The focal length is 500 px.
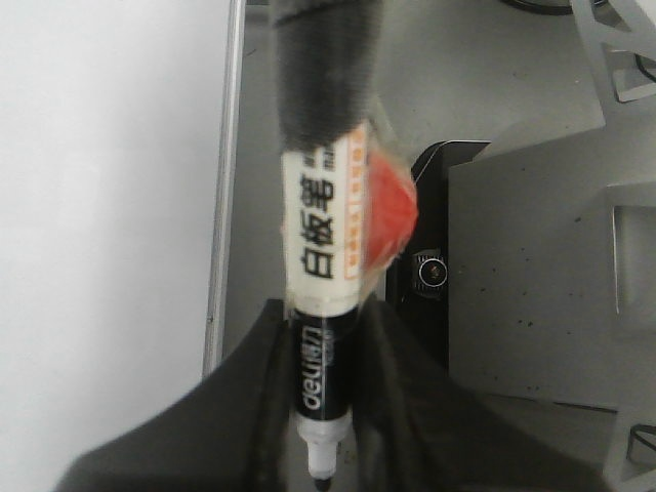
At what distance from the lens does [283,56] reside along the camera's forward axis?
0.085 m

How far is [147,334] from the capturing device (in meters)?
0.344

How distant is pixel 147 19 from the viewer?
0.348m

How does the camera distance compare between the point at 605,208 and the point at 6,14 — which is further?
the point at 605,208

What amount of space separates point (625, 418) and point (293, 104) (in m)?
0.517

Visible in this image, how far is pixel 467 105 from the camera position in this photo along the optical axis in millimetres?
1152

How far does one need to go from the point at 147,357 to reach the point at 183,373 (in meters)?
0.037

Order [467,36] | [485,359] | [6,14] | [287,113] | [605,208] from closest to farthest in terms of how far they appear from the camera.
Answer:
[287,113] → [6,14] → [605,208] → [485,359] → [467,36]

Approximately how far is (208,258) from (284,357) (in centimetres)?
30.4

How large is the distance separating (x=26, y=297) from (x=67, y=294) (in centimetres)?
2.3

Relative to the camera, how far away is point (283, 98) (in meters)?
0.089

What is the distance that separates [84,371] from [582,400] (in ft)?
1.590

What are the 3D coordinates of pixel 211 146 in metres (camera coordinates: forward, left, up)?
(0.398, 0.093, 0.061)

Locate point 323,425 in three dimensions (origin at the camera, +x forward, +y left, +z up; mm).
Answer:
(114, 1, -46)

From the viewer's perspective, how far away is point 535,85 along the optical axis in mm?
1158

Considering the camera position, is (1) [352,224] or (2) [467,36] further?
(2) [467,36]

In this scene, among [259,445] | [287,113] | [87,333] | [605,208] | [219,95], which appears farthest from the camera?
[605,208]

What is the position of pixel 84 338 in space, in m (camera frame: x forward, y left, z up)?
(0.307, 0.148, -0.070)

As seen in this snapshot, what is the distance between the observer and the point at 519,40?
1178 millimetres

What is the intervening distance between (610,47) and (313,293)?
0.441m

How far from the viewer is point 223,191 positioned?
407 millimetres

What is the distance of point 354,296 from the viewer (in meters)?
0.105

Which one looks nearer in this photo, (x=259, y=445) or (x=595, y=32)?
(x=259, y=445)
